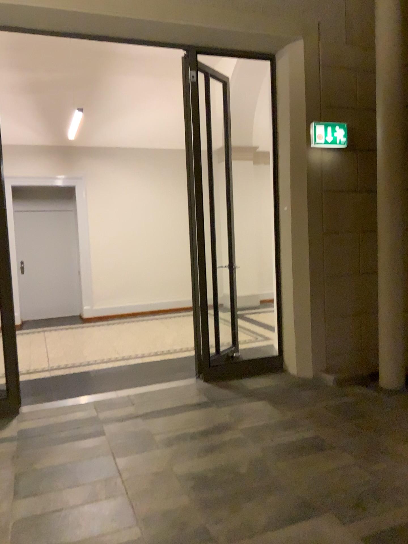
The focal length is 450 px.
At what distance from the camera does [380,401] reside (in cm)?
367

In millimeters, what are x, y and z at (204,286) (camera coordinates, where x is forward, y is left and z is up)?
(4332, -9, -199)

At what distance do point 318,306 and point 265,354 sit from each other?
800mm

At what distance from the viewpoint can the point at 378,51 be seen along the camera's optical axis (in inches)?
150

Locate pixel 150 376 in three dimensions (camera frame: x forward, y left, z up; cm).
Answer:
(442, 51, -107)

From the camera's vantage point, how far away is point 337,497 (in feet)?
7.83

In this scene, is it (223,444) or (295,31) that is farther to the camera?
(295,31)

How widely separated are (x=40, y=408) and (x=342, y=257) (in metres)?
3.06

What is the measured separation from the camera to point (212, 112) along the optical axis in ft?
15.3

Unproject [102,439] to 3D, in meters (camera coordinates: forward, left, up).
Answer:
(3.14, 0.70, -1.21)

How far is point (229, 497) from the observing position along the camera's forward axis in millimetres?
2428

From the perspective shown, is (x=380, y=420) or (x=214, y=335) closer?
(x=380, y=420)

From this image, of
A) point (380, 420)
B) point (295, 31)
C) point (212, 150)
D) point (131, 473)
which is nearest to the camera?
point (131, 473)

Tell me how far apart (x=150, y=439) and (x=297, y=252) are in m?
2.18

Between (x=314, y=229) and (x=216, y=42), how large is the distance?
75.5 inches

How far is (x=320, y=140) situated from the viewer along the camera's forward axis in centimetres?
421

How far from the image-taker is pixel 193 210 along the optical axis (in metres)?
4.23

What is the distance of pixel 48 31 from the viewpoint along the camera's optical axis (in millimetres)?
3652

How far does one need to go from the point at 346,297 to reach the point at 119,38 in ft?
10.3

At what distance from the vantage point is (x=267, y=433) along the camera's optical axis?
3156mm

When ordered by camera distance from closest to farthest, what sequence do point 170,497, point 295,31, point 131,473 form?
point 170,497 < point 131,473 < point 295,31

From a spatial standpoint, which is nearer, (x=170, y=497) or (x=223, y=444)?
(x=170, y=497)

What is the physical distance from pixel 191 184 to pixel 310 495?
2.77 meters
